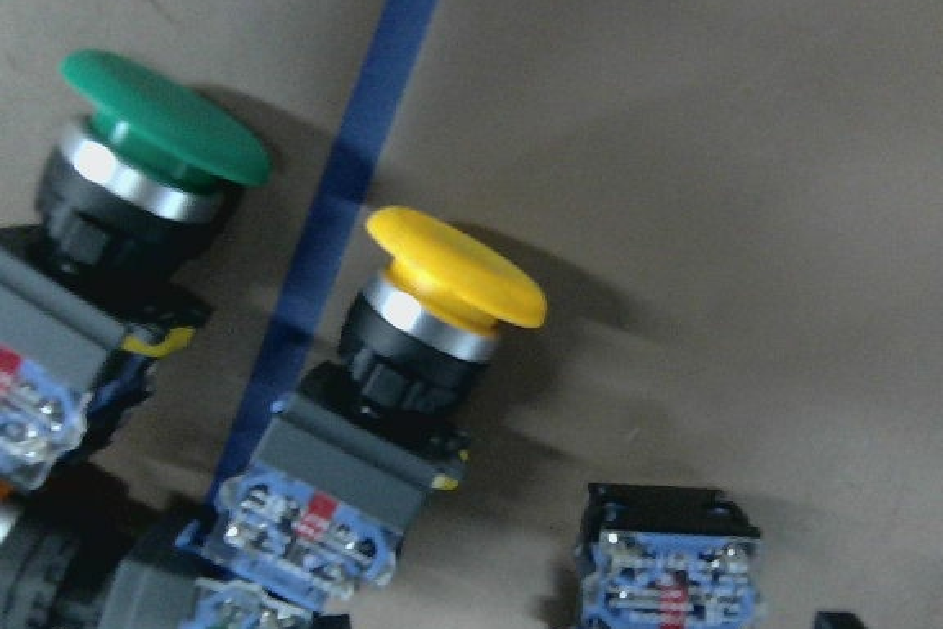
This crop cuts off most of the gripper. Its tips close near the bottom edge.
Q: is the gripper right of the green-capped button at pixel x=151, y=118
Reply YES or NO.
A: YES
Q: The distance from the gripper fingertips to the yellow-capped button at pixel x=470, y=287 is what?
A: 0.076 m
